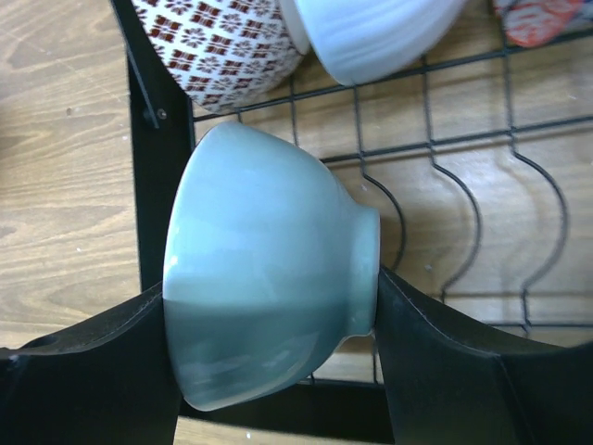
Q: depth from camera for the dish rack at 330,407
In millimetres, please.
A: ~177mm
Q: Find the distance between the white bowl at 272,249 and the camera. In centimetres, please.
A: ~10.6cm
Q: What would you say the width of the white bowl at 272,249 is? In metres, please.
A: ~0.068m
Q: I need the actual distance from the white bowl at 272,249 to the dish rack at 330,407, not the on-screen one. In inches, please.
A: ~4.4in
